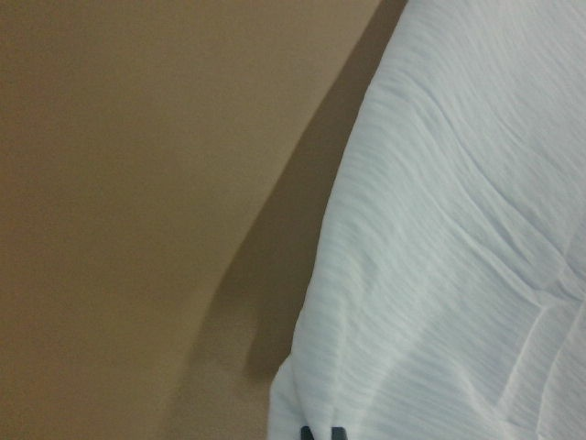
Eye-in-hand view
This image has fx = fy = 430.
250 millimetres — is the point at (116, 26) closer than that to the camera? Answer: Yes
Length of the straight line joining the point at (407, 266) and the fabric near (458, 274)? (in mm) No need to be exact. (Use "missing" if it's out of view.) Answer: 32 millimetres
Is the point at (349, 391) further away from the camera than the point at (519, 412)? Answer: No
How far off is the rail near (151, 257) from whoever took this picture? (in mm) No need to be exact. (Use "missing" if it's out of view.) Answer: missing
